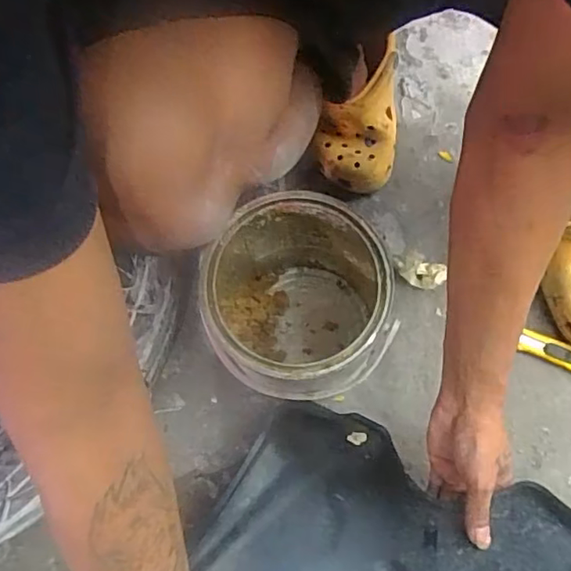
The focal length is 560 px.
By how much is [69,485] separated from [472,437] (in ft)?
1.118

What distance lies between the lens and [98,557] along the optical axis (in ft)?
0.982

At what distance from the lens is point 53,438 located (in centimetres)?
26.7

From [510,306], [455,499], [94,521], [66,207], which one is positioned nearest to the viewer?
[66,207]

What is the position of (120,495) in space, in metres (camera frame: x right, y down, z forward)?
(-0.086, 0.110, 0.293)

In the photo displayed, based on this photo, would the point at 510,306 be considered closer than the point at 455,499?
Yes

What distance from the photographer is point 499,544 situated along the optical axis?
19.60 inches

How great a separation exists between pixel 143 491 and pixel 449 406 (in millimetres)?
295

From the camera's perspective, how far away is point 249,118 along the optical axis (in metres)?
0.305

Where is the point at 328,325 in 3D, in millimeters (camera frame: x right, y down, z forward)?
(50, 47, 655)

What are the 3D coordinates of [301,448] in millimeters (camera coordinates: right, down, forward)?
(17, 175, 599)

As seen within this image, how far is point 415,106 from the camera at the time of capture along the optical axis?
0.741 m

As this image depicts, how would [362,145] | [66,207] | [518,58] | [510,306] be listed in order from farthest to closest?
[362,145] → [510,306] → [518,58] → [66,207]

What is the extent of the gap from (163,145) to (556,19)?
0.244 meters

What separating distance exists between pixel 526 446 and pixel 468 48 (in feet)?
1.710

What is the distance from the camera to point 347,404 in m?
0.629

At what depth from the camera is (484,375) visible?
1.530 feet

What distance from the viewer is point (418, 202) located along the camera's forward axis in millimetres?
698

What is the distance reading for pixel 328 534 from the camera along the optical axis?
551 millimetres

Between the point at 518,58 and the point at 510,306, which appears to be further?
the point at 510,306

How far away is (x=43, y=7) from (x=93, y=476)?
0.213 m

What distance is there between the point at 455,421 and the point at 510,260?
160 mm

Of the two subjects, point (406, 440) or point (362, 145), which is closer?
point (406, 440)
